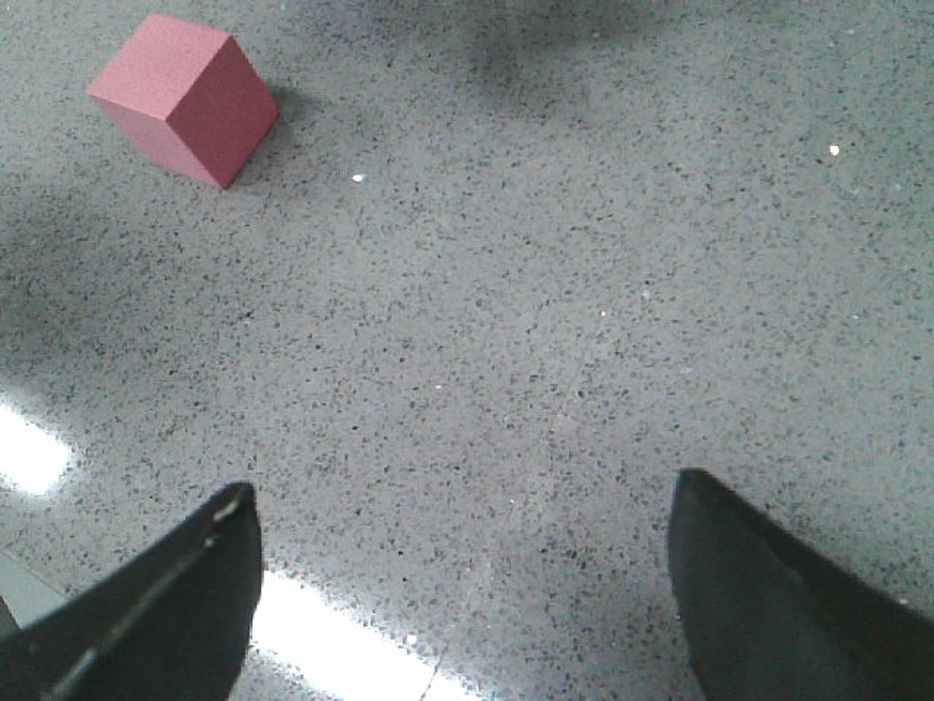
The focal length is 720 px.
Cam-frame fingertip up/down to face the pink-red cube = up
left or right from the fingertips to the pink-red cube = left
the pink-red cube forward distance from tips along the gripper's pointing direction (cm) = 28
